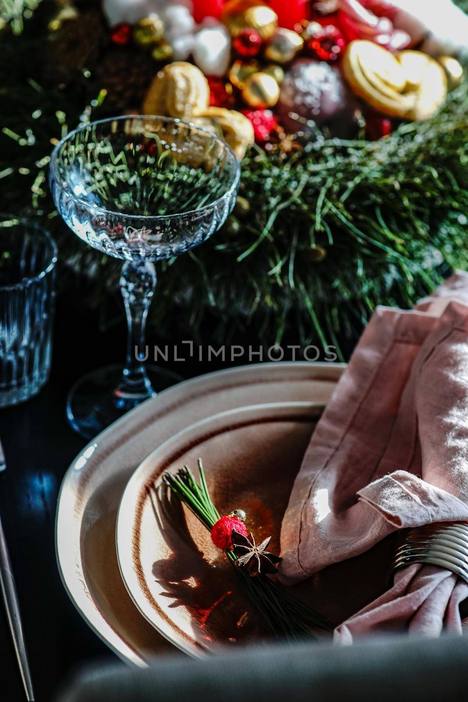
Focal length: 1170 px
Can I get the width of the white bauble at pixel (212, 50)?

0.032 meters

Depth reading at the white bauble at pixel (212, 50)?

0.758 meters

